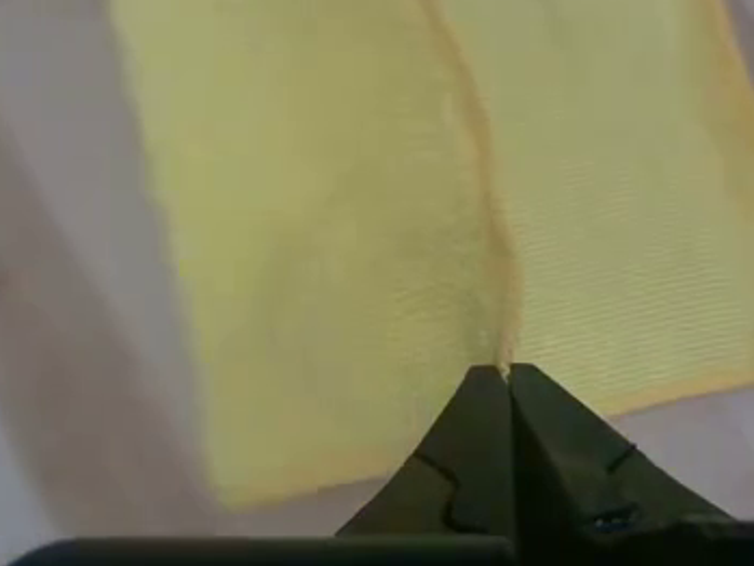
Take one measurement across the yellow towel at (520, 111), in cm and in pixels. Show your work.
Real size: about 18.4 cm
Edges: (156, 193), (740, 62)
Apparent size = sqrt((740 - 156)^2 + (193 - 62)^2) = 599 px
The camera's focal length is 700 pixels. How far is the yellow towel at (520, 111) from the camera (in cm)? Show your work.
Depth = focal length * real size / apparent size = 700 * 18.4 / 599 = 21.5 cm
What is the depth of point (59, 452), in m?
0.195
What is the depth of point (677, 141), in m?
0.214
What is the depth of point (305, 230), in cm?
20.6
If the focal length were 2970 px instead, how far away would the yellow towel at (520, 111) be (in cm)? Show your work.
Depth = focal length * real size / apparent size = 2970 * 18.4 / 599 = 91.2 cm
